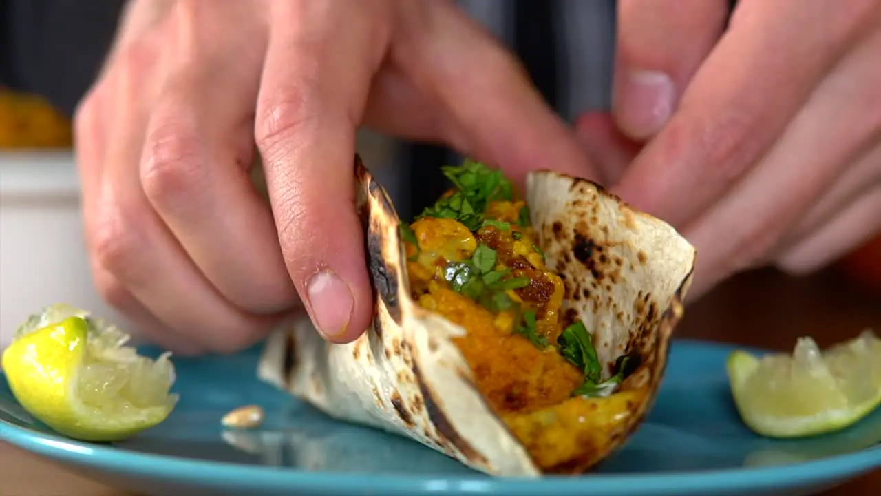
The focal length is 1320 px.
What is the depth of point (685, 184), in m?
0.375
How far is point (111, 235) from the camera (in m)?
0.380
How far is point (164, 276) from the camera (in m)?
0.384
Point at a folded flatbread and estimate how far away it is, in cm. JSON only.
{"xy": [512, 351], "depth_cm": 30.6}
